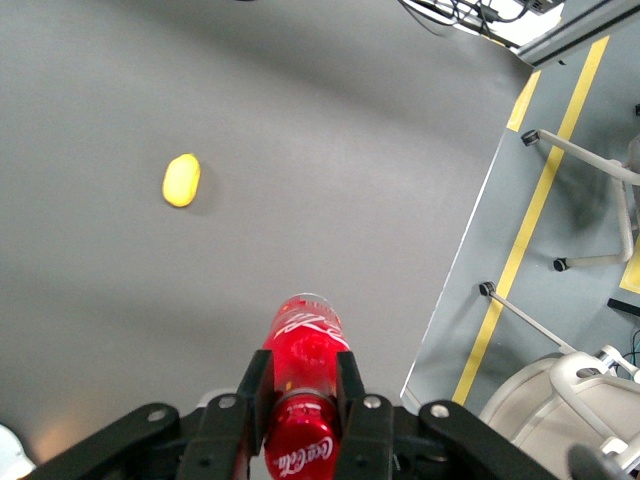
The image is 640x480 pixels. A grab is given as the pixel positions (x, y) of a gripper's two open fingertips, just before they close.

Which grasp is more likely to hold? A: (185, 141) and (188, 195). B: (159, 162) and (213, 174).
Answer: B

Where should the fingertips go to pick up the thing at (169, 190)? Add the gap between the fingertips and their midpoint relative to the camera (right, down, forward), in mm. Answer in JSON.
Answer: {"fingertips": [[163, 175], [204, 185]], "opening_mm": 66, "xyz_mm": [-233, -100, 637]}

